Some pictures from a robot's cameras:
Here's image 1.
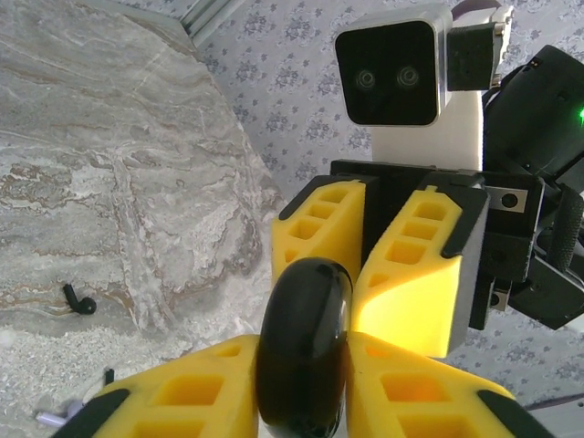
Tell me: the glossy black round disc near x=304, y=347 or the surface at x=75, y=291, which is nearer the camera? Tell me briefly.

The glossy black round disc near x=304, y=347, it seems.

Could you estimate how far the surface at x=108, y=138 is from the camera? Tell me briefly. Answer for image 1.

Approximately 0.402 metres.

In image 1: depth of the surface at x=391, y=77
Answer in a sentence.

I'd estimate 0.144 metres.

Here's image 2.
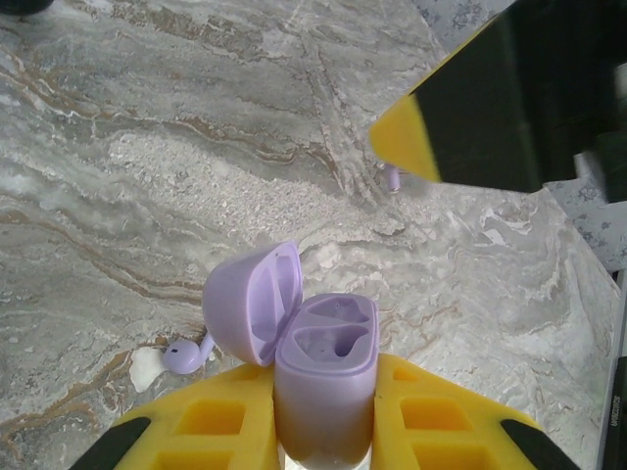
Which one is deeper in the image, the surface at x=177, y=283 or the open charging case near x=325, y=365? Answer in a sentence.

The surface at x=177, y=283 is more distant.

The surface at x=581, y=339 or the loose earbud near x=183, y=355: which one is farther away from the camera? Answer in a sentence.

I'd go with the surface at x=581, y=339.

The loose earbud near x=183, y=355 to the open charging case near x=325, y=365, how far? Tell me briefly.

About 0.132 metres apart.

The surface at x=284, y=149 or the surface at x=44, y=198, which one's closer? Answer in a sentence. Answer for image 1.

The surface at x=44, y=198 is closest.

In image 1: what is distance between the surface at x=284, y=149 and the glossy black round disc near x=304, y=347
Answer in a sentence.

My estimate is 0.682 metres.

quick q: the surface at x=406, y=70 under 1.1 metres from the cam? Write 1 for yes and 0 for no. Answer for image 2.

1

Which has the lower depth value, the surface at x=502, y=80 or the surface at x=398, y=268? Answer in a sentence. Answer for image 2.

The surface at x=502, y=80 is in front.

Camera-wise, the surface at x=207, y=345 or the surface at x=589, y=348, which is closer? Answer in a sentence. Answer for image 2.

The surface at x=207, y=345 is closer to the camera.

